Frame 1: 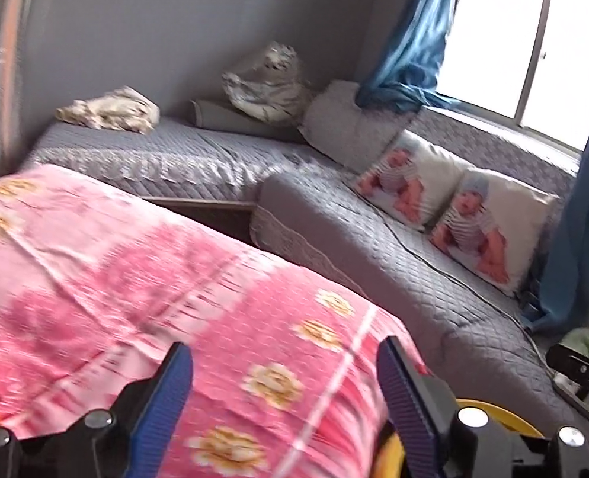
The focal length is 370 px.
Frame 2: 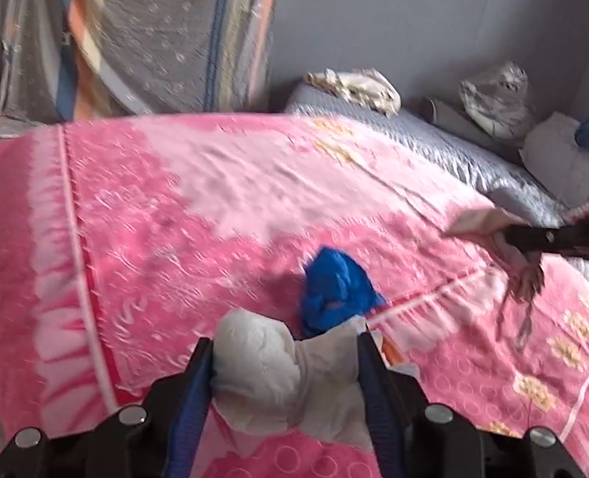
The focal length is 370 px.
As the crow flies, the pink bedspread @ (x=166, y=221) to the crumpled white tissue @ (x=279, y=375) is ten inches.
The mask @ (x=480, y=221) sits nine inches from the camera.
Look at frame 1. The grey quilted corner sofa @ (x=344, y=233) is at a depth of forty-two inches.
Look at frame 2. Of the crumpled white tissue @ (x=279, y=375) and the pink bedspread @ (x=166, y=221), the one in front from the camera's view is the crumpled white tissue.
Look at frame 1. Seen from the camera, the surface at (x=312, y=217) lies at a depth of forty-six inches.
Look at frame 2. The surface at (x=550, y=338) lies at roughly twelve inches from the camera.
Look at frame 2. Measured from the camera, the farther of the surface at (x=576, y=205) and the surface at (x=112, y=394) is the surface at (x=576, y=205).
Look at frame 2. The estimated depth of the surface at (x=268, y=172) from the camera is eighteen inches.
